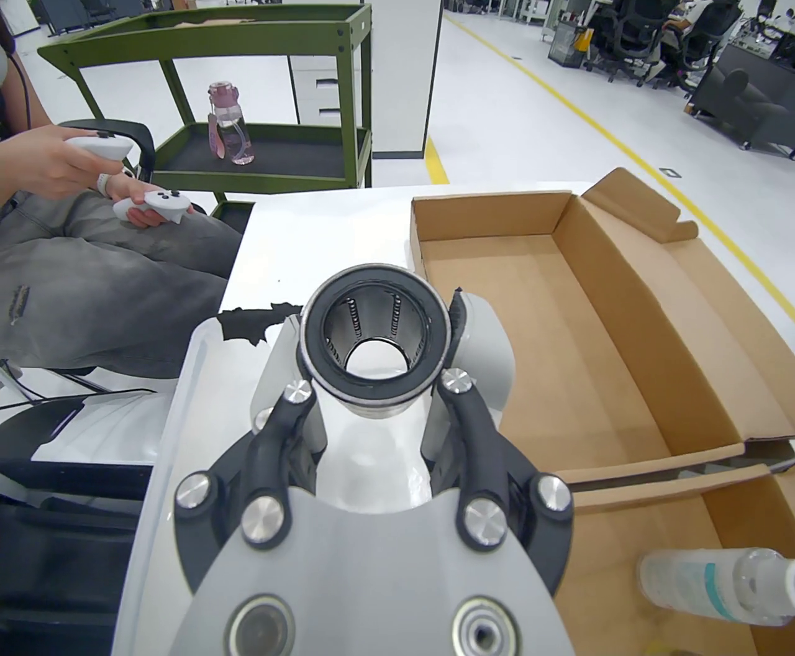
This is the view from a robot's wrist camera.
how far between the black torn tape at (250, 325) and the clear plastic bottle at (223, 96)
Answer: 36.1 in.
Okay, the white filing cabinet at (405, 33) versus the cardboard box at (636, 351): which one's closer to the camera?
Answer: The cardboard box.
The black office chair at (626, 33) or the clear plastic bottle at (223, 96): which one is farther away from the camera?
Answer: The black office chair.
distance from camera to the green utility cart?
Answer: 37.0 in.
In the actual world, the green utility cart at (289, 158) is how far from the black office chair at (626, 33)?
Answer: 159.4 in.
